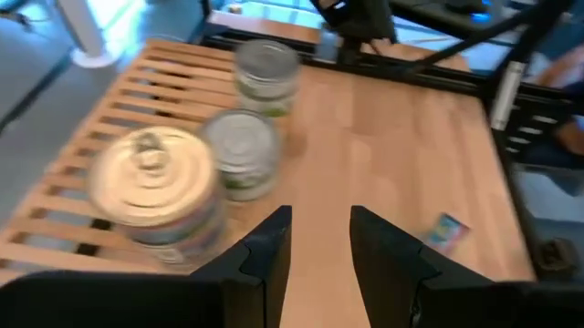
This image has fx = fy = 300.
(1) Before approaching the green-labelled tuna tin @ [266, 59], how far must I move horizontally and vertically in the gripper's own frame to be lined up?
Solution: In the tool frame, pointing the fingers straight at the green-labelled tuna tin @ [266, 59] calls for a shift of 4.7 centimeters to the left and 5.6 centimeters up.
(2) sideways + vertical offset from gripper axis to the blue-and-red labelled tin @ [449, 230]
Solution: Aligning the claw with the blue-and-red labelled tin @ [449, 230] in the gripper's own frame takes 22.5 centimeters to the right and 19.0 centimeters down.
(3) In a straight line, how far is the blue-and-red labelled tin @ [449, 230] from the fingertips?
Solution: The fingertips are 41.5 centimeters from the blue-and-red labelled tin @ [449, 230].
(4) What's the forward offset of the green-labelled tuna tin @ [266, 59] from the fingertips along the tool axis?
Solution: I'd say 30.4 centimeters.
